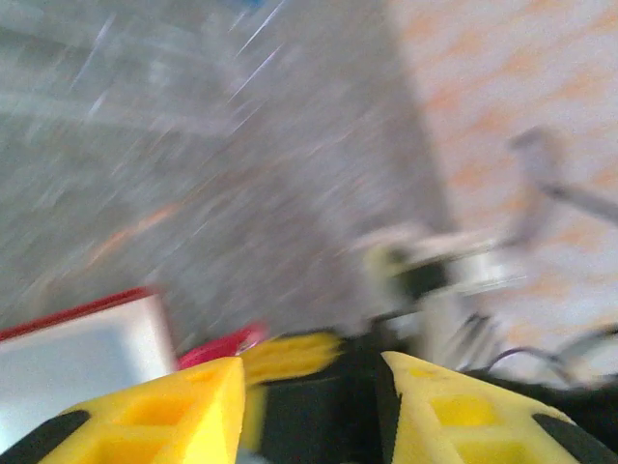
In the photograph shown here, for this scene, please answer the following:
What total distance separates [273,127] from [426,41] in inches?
20.36

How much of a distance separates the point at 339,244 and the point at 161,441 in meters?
0.281

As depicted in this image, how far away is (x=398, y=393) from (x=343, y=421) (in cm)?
9.9

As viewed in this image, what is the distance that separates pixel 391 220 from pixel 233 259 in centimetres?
24.6

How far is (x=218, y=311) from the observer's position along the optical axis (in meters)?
0.216

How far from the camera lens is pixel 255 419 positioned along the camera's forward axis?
0.167m

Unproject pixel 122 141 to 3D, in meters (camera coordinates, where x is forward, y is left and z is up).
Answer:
(0.196, 0.095, 0.047)

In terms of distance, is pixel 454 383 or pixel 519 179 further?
pixel 519 179

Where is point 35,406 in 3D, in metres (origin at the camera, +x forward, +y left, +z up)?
(0.138, 0.099, -0.064)

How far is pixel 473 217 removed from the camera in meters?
0.658

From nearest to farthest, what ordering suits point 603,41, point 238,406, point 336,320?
point 238,406
point 336,320
point 603,41

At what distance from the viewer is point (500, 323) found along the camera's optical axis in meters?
0.650

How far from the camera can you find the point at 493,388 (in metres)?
0.071

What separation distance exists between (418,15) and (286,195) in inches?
22.59

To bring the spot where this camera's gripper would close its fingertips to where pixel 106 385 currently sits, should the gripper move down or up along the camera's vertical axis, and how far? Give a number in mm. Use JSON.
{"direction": "down", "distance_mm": 29}

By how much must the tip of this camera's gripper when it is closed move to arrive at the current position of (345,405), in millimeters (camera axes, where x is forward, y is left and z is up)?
(64, -16, -37)

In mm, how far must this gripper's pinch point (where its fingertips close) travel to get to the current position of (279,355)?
103

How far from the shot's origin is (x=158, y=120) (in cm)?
21.7

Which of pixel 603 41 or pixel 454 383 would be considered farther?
pixel 603 41

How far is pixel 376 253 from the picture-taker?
154 mm

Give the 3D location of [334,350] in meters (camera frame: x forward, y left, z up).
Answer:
(0.185, -0.015, -0.057)

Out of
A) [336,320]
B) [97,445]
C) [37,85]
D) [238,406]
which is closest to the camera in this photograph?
[97,445]

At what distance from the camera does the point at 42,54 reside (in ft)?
0.577

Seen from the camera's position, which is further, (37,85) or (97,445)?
(37,85)

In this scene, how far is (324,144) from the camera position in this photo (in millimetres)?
359

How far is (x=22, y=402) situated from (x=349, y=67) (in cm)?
43.7

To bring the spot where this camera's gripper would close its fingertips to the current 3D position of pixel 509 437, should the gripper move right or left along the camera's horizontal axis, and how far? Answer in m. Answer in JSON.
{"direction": "right", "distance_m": 0.030}
